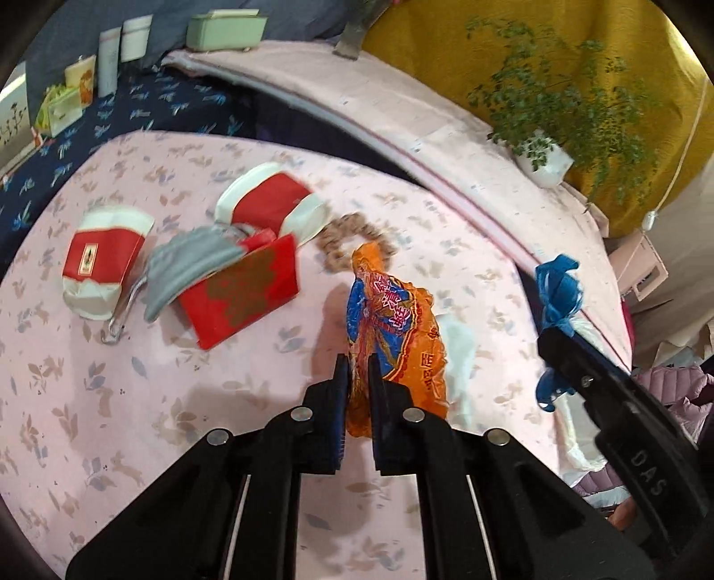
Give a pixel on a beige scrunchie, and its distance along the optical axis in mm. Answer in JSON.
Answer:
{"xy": [339, 241], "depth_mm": 253}

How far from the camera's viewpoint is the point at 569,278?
0.117m

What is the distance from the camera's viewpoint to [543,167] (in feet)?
1.803

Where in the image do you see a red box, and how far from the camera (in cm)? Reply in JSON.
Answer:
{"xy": [241, 295], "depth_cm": 17.1}

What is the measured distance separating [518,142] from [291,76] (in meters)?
0.556

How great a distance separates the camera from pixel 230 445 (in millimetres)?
63

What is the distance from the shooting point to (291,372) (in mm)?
186

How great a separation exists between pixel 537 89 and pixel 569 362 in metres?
0.629

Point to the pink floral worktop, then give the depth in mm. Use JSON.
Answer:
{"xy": [134, 402], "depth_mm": 130}

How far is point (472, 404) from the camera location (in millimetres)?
221

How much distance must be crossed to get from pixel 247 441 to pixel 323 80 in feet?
2.050

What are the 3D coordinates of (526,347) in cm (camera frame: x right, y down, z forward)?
(20.7, 7.1, 28.6)

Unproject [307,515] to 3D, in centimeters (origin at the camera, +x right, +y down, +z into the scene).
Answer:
(-3.4, 15.0, 13.4)

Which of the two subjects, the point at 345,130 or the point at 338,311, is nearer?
the point at 338,311

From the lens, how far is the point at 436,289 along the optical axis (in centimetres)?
28.1

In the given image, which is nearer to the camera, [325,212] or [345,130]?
[325,212]

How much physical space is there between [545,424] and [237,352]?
32.6cm

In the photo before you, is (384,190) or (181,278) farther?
(384,190)

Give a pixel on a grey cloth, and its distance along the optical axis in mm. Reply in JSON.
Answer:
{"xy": [192, 268], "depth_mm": 130}

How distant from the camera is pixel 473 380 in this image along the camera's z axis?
0.236 metres

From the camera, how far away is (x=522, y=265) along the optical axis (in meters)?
0.378
